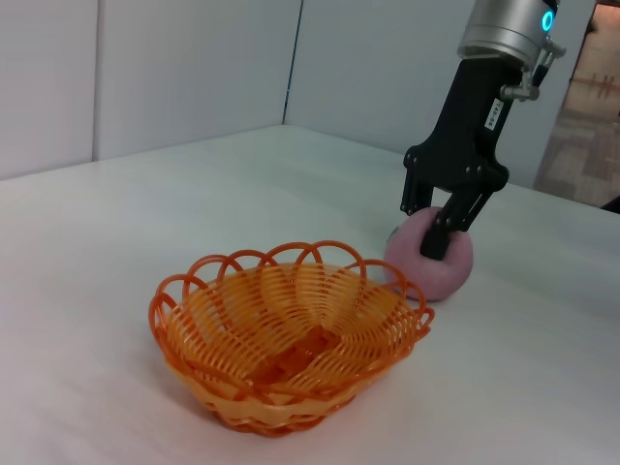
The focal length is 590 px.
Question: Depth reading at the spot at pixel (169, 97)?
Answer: Looks like 24.8 in.

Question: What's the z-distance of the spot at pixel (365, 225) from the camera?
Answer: 21.2 in, roughly.

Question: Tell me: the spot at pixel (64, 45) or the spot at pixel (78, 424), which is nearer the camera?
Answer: The spot at pixel (78, 424), it seems.

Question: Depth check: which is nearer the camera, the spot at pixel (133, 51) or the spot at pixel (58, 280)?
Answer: Closer: the spot at pixel (58, 280)

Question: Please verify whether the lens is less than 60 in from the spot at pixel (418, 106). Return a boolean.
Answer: True

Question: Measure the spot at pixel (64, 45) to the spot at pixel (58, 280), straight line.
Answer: 9.1 in or so.

